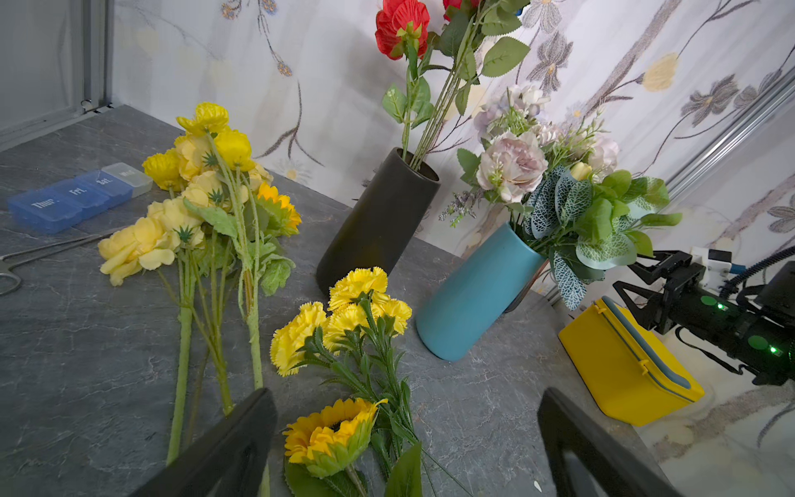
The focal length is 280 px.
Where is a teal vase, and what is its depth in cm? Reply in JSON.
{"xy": [481, 288], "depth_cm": 37.3}
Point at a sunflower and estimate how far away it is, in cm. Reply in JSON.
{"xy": [327, 442], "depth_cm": 21.8}
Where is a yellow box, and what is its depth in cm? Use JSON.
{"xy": [636, 378], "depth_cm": 55.5}
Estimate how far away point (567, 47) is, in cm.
54.9
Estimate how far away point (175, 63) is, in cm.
44.8
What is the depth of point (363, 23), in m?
0.47
